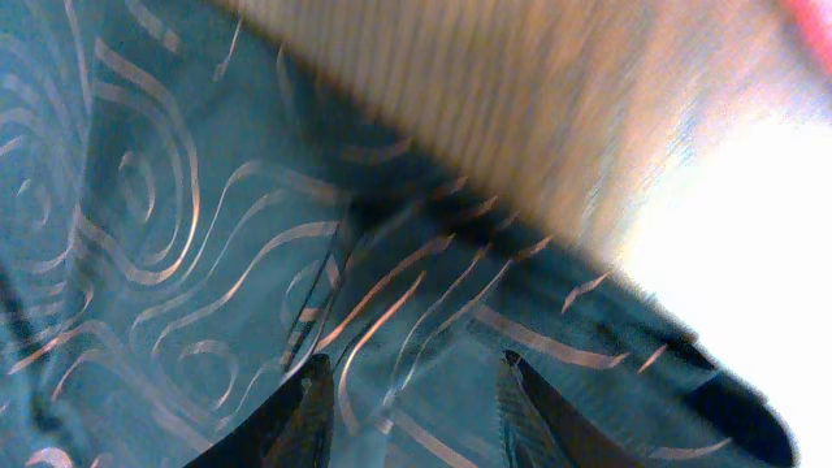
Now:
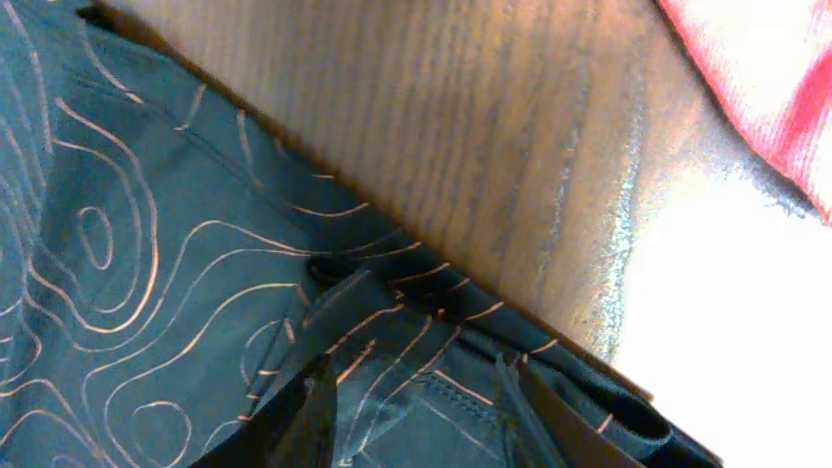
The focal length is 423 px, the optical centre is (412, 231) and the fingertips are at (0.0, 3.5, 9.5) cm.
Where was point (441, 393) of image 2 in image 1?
[485, 332]
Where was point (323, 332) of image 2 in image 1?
[367, 270]
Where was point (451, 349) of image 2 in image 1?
[496, 286]
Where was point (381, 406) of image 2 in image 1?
[425, 344]
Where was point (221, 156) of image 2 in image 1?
[259, 99]
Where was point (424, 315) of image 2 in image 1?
[471, 251]
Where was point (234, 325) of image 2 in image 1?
[277, 266]
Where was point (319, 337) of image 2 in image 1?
[363, 275]
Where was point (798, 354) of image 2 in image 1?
out of view
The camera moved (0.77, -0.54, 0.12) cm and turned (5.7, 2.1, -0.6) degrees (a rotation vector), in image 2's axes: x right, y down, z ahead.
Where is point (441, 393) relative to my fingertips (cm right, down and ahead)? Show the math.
Match in image 1: (485, 332)
Lens distortion: small
With the camera's turn undone = (485, 332) rotated by (-5.7, -2.1, 0.6) degrees = (470, 378)
Disparity in x = 470 − 441 = 29 px
Pixels from centre = 470 − 412 = 58 px
Depth = (focal length × move right − pixels from centre × move ahead) / disparity = (423 × 0.77 − 58 × 0.12) / 29 = (325.71 − 6.96) / 29 = 318.75 / 29 = 11.0 cm
Right of the camera = (x − centre x) × depth / focal length = (441 − 412) × 11.0 / 423 = 0.8 cm
Down from the camera = (y − centre y) × depth / focal length = (393 − 231) × 11.0 / 423 = 4.2 cm
From the fingertips = (right, down, depth) − fingertips = (0.8, 4.2, 11.0) − (0.0, 3.5, 9.5) = (0.8, 0.7, 1.5) cm
Between the fingers? maybe
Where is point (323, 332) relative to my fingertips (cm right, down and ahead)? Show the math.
Match in image 1: (367, 270)
Lens distortion: small
With the camera's turn undone = (367, 270) rotated by (-5.7, -2.1, 0.6) degrees = (350, 313)
Disparity in x = 350 − 323 = 27 px
Pixels from centre = 350 − 412 = -62 px
Depth = (focal length × move right − pixels from centre × move ahead) / disparity = (423 × 0.77 − (-62) × 0.12) / 27 = (325.71 − (-7.44)) / 27 = 333.15 / 27 = 12.3 cm
Right of the camera = (x − centre x) × depth / focal length = (323 − 412) × 12.3 / 423 = -2.6 cm
Down from the camera = (y − centre y) × depth / focal length = (332 − 231) × 12.3 / 423 = 2.9 cm
From the fingertips = (right, down, depth) − fingertips = (-2.6, 2.9, 12.3) − (0.0, 3.5, 9.5) = (-2.6, -0.6, 2.8) cm
Between the fingers? no
